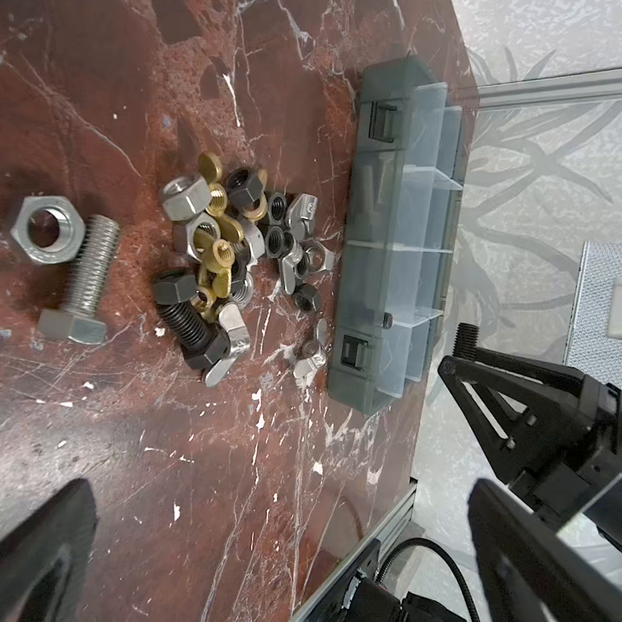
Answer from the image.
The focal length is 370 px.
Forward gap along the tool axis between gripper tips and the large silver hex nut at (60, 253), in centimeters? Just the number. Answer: 7.3
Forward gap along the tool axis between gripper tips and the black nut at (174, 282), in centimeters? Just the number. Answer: 10.1
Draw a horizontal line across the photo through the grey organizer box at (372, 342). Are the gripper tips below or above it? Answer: below
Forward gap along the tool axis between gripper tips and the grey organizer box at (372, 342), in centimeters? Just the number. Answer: 21.5
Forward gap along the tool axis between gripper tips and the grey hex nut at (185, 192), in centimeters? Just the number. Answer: 11.3
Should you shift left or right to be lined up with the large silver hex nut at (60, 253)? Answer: left
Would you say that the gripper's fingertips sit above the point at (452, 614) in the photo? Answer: yes
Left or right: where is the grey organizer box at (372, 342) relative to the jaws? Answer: right
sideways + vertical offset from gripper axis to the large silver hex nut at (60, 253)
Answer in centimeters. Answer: 8.7 to the left and 3.5 up
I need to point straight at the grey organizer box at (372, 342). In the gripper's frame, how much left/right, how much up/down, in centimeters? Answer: 8.1 to the right and 10.2 down
